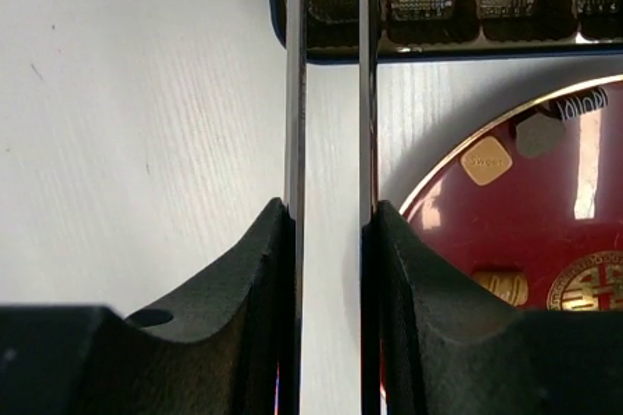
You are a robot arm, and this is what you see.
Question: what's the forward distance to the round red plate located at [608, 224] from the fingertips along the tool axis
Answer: 8.8 cm

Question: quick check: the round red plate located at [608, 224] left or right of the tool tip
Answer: right

